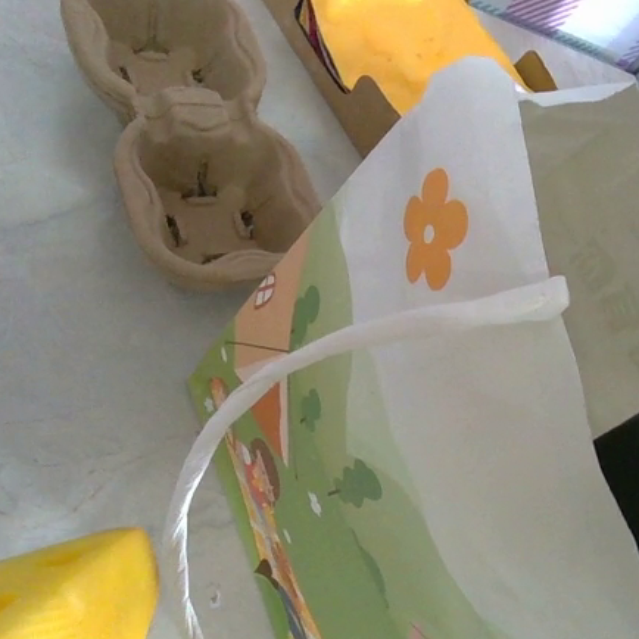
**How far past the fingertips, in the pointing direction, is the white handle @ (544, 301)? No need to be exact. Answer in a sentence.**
Along where the gripper points, the separation between its tips and the white handle @ (544, 301) is 1 inch.

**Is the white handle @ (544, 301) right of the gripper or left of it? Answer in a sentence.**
Relative to my fingers, the white handle @ (544, 301) is on my right.

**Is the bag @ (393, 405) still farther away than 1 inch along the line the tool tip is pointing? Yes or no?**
Yes.

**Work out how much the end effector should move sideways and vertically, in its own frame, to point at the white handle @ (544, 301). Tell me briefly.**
Shift 0.9 inches right and 1.4 inches up.

